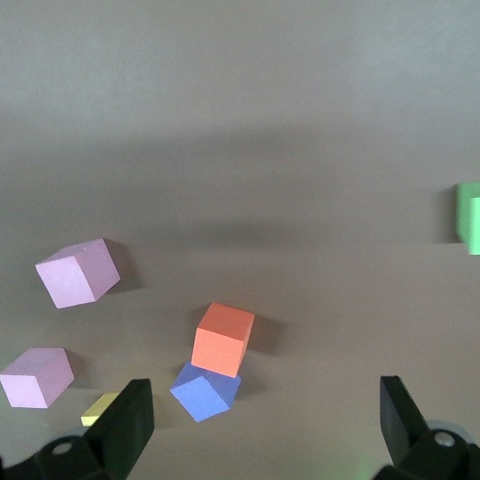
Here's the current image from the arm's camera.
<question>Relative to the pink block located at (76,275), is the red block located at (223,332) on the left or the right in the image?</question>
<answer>right</answer>
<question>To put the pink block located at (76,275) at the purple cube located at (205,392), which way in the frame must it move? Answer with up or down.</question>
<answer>down</answer>
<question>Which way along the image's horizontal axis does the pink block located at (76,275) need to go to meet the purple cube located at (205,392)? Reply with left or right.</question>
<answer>right</answer>
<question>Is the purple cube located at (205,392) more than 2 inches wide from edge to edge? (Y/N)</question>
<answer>Y.</answer>
